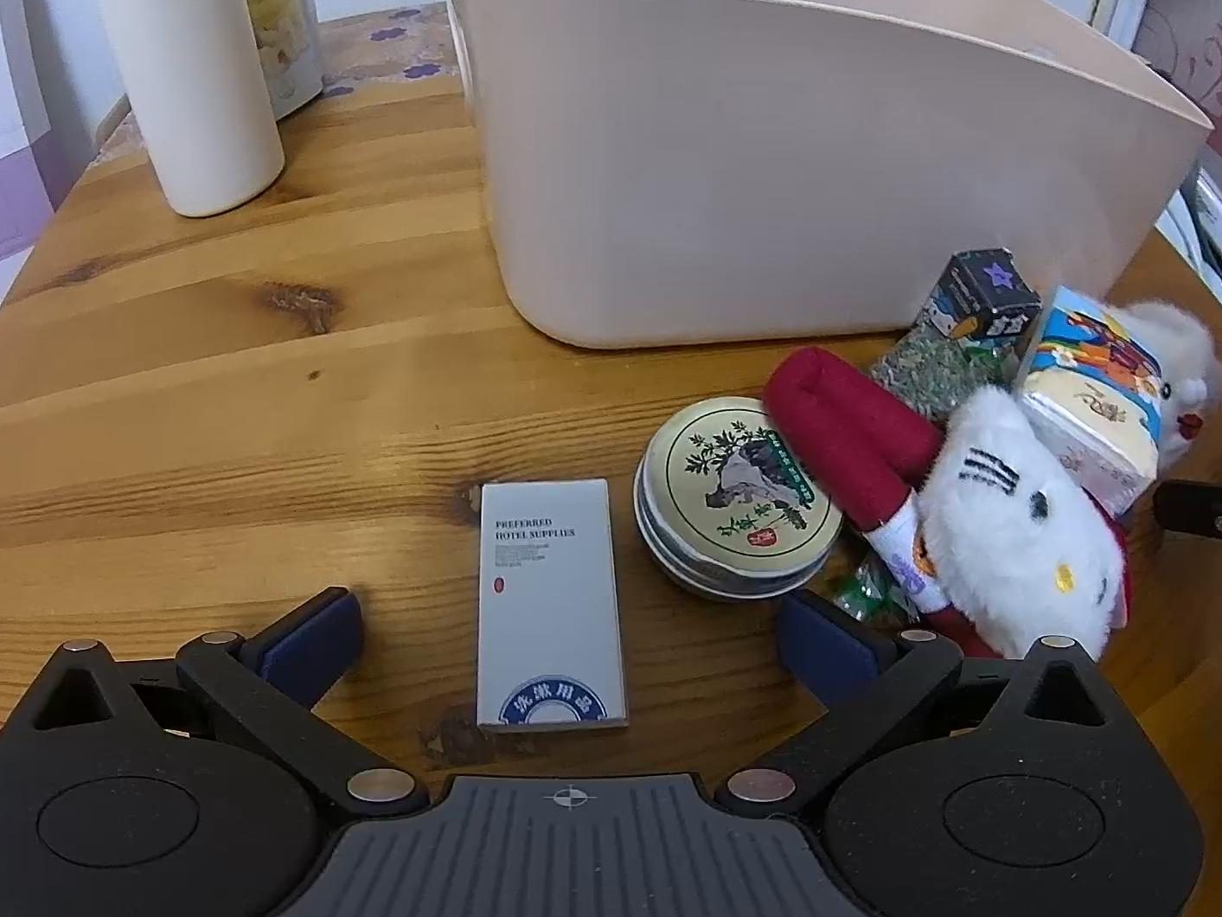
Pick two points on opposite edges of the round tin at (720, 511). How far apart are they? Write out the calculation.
Physical size ≈ 4.1 cm
Edges: (656, 558), (793, 459)
Apparent size = √((793 − 656)² + (558 − 459)²) = 169 px
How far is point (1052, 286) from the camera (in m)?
0.190
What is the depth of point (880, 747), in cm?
6.8
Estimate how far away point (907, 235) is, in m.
0.159
